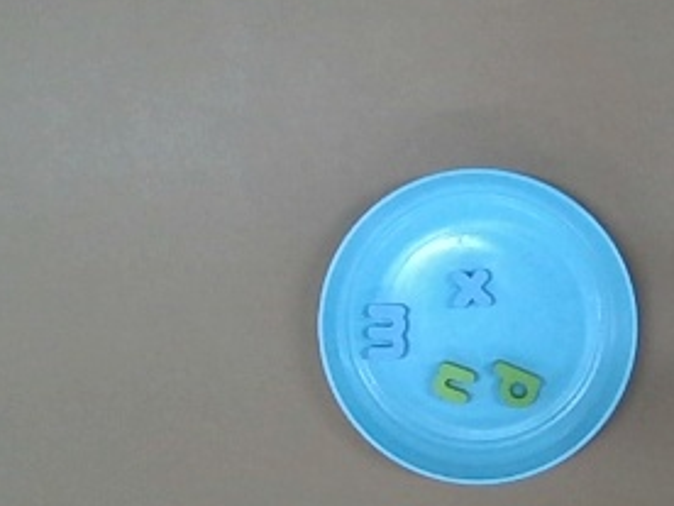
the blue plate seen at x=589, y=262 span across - 8 in
